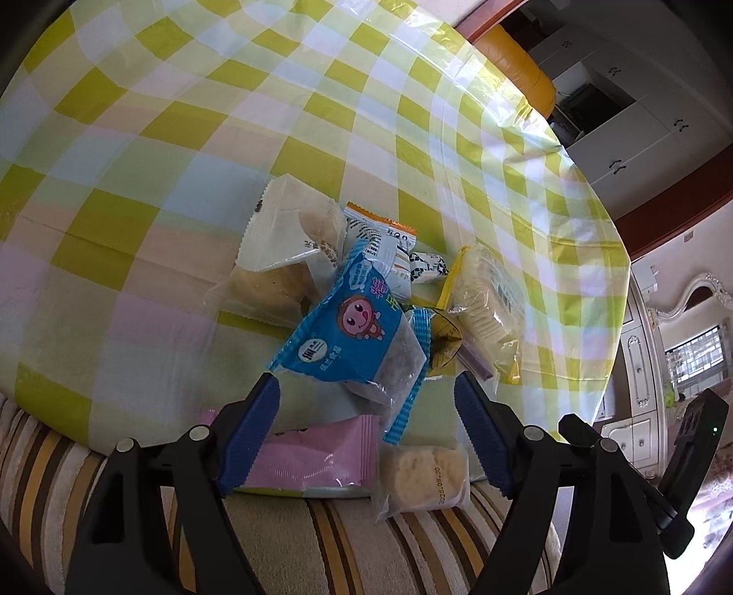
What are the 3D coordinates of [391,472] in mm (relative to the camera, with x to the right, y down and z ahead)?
(13, 90, 132)

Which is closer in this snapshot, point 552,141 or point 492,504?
point 492,504

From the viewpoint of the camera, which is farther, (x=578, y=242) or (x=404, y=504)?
(x=578, y=242)

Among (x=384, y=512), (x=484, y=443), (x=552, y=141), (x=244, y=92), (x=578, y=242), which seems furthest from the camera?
(x=552, y=141)

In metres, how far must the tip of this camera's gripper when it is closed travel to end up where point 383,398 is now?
0.013

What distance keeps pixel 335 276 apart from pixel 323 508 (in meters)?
0.120

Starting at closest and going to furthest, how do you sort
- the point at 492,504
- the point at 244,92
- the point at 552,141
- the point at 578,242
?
the point at 492,504
the point at 244,92
the point at 578,242
the point at 552,141

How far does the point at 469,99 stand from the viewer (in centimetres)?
39.7

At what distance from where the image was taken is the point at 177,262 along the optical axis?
0.123 m

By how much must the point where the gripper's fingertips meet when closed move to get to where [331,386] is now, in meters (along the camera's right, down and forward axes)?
(-0.019, 0.010, 0.019)

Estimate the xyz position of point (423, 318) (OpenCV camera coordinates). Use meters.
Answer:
(0.030, 0.007, 0.151)

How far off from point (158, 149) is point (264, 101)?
120 millimetres

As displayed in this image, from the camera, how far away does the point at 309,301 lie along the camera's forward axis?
142 mm

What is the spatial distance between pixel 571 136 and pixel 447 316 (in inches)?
115.99

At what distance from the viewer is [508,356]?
20.1 centimetres

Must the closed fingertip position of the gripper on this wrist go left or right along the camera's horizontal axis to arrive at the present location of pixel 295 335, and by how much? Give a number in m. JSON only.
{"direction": "left", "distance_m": 0.029}

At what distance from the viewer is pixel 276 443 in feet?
0.342

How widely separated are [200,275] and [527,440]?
6.24 inches

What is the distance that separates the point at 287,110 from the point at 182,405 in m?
0.255

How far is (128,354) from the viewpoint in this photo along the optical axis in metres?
0.095

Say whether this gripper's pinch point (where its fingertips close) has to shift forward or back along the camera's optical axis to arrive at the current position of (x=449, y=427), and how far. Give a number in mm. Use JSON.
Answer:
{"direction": "forward", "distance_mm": 53}

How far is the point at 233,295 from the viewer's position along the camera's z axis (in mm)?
124

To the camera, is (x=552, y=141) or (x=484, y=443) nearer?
(x=484, y=443)

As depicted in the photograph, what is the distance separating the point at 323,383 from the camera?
14.8 centimetres

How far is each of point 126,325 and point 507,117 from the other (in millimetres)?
653

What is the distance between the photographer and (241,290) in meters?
0.124

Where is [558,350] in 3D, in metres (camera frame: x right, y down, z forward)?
(0.285, 0.069, 0.349)
